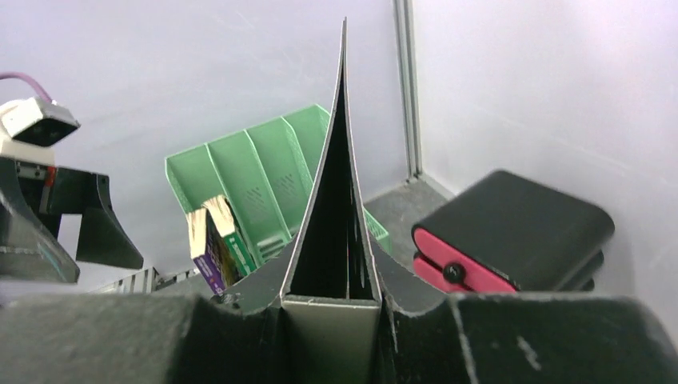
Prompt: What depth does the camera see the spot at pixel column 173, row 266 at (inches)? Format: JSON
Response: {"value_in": 33.5}

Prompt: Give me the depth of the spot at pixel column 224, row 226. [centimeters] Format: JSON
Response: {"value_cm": 56.5}

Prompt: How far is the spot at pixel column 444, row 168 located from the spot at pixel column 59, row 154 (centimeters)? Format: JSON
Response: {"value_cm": 81.5}

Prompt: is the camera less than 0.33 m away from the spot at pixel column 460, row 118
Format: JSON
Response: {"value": false}

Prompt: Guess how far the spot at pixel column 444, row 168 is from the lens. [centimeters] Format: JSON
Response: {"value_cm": 85.1}

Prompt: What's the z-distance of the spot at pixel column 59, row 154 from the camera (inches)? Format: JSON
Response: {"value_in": 25.4}

